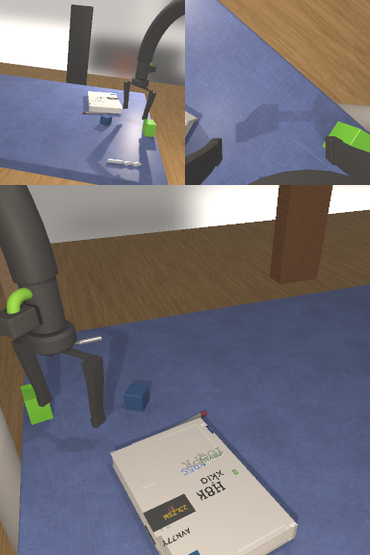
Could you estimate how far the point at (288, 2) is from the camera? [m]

1.101 m

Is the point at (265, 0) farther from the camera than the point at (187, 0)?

yes

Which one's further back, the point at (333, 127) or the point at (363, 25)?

the point at (363, 25)

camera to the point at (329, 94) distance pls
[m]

1.107 m

